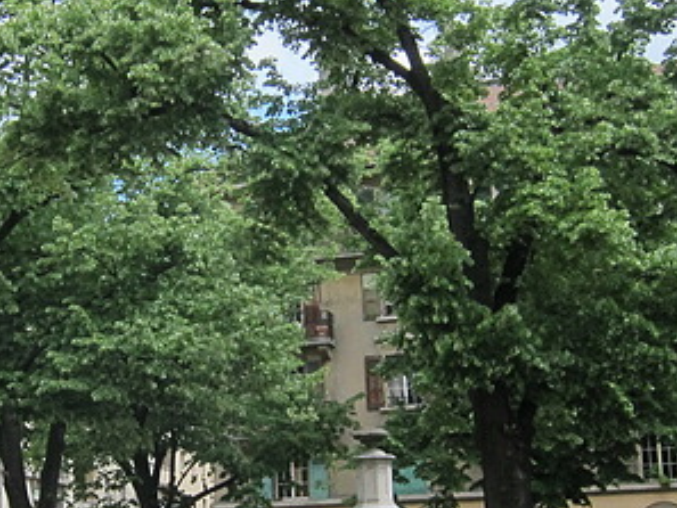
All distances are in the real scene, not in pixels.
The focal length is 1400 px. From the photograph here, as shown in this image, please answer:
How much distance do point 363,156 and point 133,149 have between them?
3.09 m

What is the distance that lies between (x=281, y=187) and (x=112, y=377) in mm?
5799

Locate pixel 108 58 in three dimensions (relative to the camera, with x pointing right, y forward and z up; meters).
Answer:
(-2.68, 16.32, 2.28)

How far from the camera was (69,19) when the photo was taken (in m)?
16.9

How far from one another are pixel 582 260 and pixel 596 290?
4.00 feet

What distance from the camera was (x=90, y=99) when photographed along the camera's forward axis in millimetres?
16529

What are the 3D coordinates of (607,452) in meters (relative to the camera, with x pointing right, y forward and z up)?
(6.04, 32.38, -4.50)

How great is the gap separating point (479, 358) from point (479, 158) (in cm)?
227

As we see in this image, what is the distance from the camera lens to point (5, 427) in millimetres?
28056

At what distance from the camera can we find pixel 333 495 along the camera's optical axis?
49846mm

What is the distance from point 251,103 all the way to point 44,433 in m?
14.4

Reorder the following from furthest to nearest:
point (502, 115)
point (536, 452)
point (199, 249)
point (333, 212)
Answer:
point (536, 452), point (199, 249), point (333, 212), point (502, 115)

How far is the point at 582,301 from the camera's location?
1686cm

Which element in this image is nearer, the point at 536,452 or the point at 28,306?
the point at 28,306

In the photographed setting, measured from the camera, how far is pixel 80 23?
16.9m

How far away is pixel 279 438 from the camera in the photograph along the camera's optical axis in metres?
36.7

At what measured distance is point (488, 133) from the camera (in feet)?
52.6

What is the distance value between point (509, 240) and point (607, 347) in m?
1.86

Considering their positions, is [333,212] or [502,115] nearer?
[502,115]

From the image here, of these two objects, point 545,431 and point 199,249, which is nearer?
point 545,431

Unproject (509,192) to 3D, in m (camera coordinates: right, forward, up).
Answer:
(1.89, 16.13, 0.68)

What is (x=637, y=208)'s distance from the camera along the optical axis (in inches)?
680

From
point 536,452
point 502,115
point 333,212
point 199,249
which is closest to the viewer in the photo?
point 502,115
